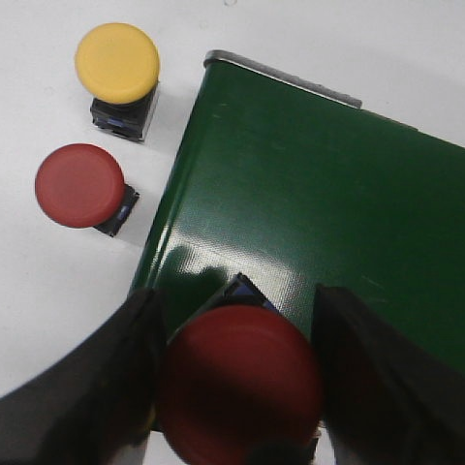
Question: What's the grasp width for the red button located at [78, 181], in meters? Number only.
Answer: 0.038

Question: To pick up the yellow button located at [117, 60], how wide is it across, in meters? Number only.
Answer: 0.038

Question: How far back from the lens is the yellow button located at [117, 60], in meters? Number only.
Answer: 0.220

